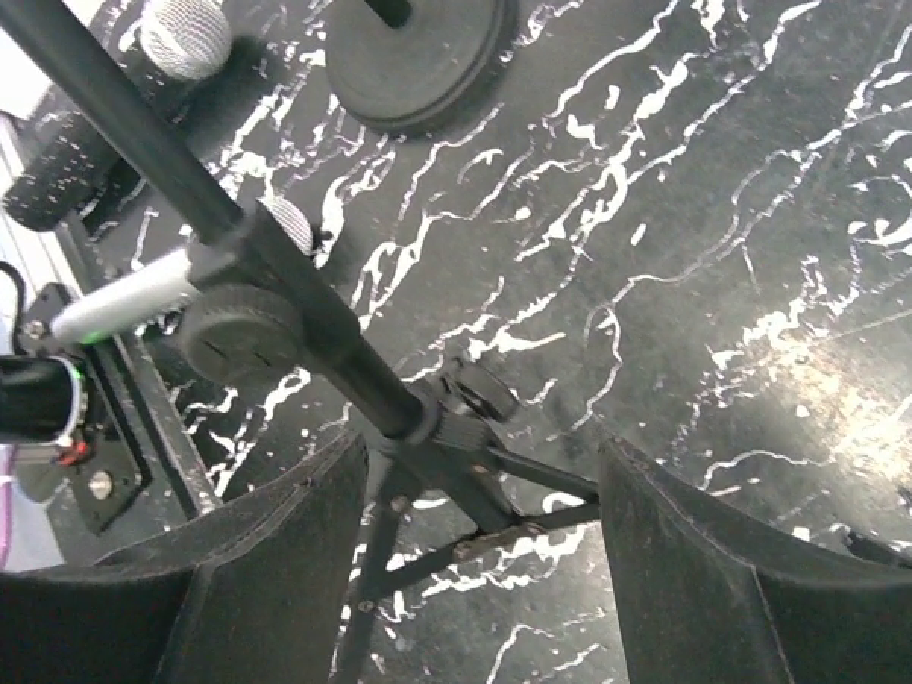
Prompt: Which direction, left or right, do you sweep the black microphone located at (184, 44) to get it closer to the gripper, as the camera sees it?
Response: Right.

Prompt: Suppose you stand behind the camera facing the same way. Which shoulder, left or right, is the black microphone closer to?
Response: Left.

